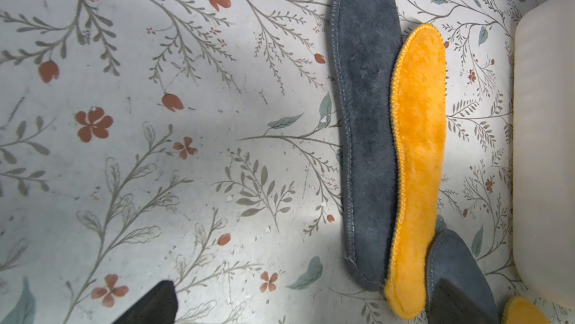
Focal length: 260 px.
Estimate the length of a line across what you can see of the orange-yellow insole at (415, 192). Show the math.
Physical span ≈ 23.8 cm
Endpoints: (411, 318), (421, 25)
Span in the image = sqrt((421 - 411)^2 + (318 - 25)^2) = 293 px
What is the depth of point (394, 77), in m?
0.23
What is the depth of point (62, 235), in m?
0.12
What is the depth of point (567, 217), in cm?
23.4
